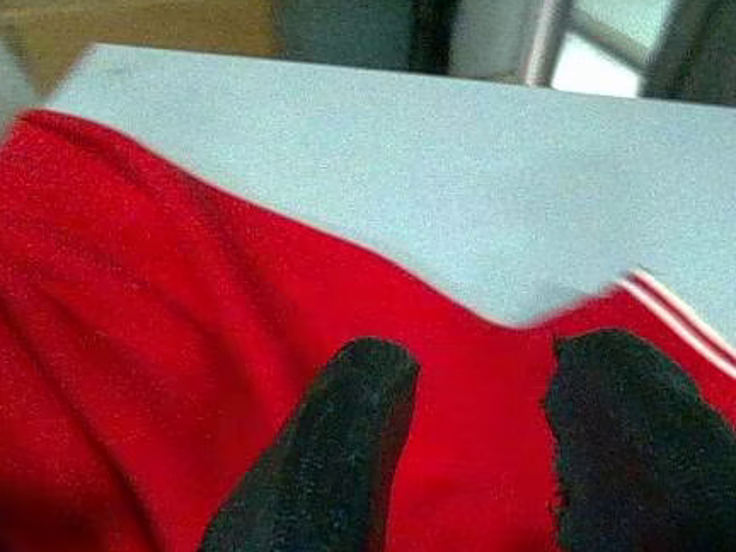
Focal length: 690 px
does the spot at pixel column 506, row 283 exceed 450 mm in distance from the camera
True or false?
false
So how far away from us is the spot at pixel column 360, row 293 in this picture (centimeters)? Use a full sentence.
In camera coordinates, the spot at pixel column 360, row 293 has a depth of 22.9 cm.
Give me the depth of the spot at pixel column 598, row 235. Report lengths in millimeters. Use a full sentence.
The spot at pixel column 598, row 235 is at a depth of 266 mm.
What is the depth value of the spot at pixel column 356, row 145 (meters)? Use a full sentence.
The spot at pixel column 356, row 145 lies at roughly 0.306 m from the camera.
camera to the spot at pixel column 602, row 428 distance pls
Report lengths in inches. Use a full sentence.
In camera coordinates, the spot at pixel column 602, row 428 has a depth of 3.1 in.
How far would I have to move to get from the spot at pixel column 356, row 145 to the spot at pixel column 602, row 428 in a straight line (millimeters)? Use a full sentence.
Measured in 3D, the distance from the spot at pixel column 356, row 145 to the spot at pixel column 602, row 428 is 242 mm.
